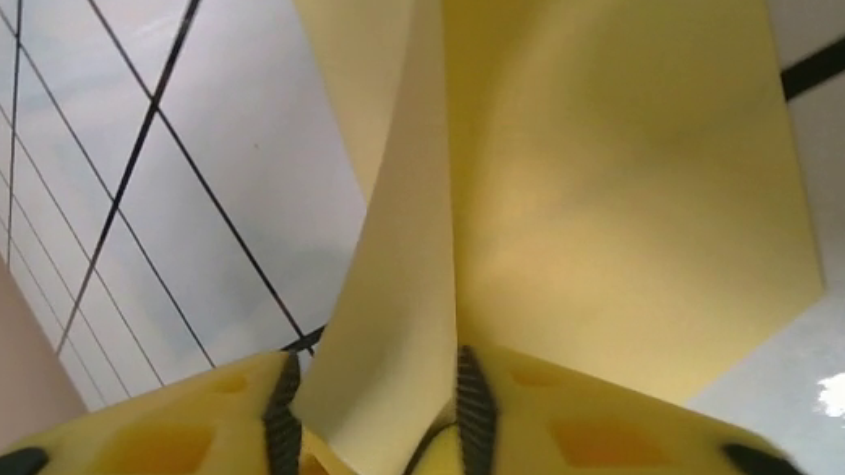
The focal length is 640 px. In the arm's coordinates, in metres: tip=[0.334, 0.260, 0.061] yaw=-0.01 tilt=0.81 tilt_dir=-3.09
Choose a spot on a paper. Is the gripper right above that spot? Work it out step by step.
Paper: at (631, 235)
Going straight down, the gripper lands at: (559, 238)
Error right in the image ≈ 0.013 m
Error up in the image ≈ 0.007 m
Image right, in the arm's axes = (cos(yaw), sin(yaw)) = (cos(-0.01), sin(-0.01)) = (1.000, -0.010)
Image up, in the arm's axes = (-sin(yaw), cos(yaw)) = (0.010, 1.000)
Move = error right × image right + error up × image up = 0.013 × (1.000, -0.010) + 0.007 × (0.010, 1.000) = (0.013, 0.007) m
Target = tip + move = (0.334, 0.260) + (0.013, 0.007) = (0.347, 0.267) m
Distance to move = √(0.013² + 0.007²) = 0.015 m
Lined up (within 0.02 m)? 0.015 < 0.02, so yes
